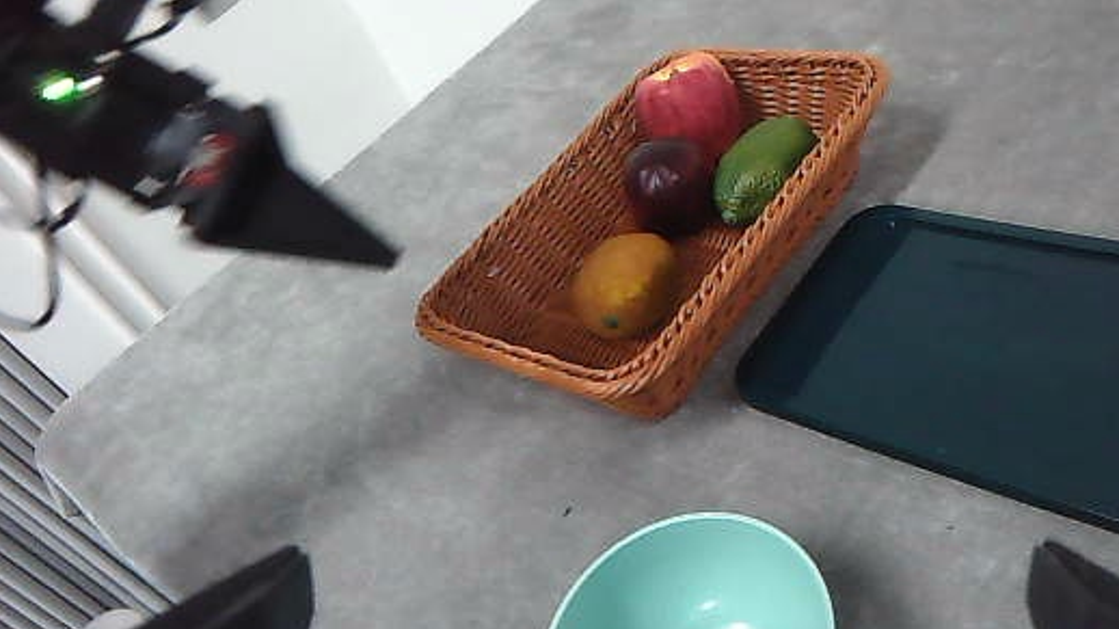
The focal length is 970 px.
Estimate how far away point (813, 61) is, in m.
0.623
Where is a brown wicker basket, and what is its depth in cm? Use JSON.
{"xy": [495, 310], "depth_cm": 61.4}
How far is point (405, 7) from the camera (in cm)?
138.6
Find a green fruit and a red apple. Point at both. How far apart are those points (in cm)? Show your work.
Green fruit: at (761, 161), depth ≈ 57.6 cm
Red apple: at (688, 100), depth ≈ 63.0 cm
Gap in the image plane ≈ 6.5 cm
Depth gap = 63.0 - 57.6 = 5.4 cm
Total distance = sqrt(gap in the image plane^2 + depth gap^2) = sqrt(6.5^2 + 5.4^2) = 8.5 cm
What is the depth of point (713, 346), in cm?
55.0
